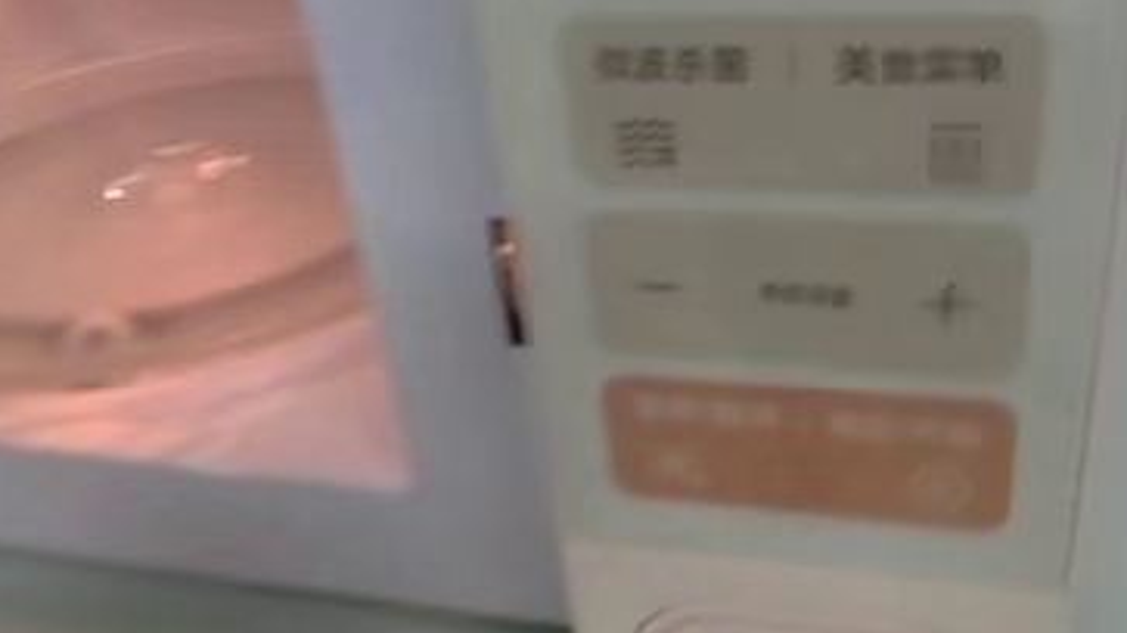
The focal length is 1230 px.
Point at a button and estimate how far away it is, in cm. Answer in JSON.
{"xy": [836, 293], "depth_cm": 16.3}
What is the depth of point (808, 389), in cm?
17.3
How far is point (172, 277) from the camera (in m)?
0.329
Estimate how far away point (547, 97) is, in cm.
15.9
